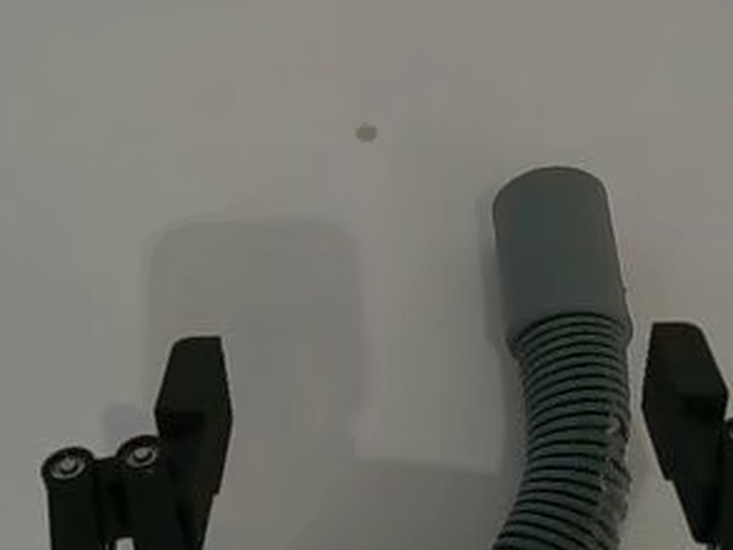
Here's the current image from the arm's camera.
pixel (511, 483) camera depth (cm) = 20.6
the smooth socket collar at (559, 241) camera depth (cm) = 20.0
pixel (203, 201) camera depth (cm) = 23.9
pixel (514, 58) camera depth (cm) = 26.0
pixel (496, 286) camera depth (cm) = 22.7
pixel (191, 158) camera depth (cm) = 24.5
